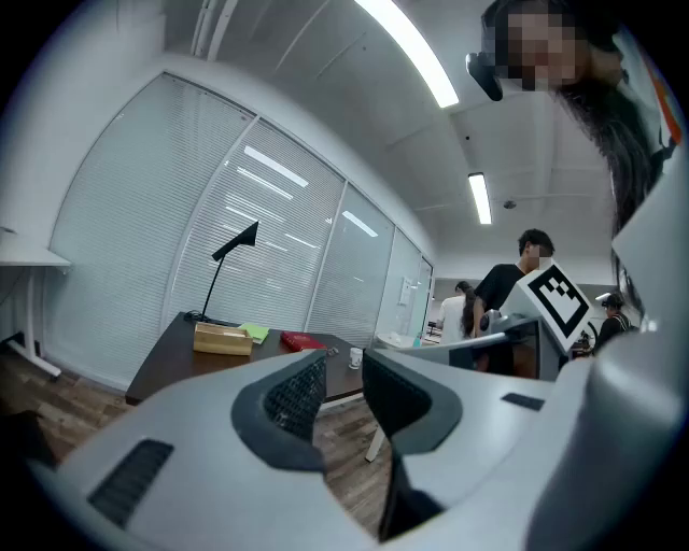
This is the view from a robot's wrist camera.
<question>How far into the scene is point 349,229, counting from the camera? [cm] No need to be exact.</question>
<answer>176 centimetres</answer>
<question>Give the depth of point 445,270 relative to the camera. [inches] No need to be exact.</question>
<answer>144 inches</answer>
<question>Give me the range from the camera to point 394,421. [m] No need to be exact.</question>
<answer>0.06 metres</answer>
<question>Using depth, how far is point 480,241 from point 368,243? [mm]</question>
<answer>3263 millimetres</answer>
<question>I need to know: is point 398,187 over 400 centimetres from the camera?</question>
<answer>No</answer>
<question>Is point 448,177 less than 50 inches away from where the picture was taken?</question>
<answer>No</answer>
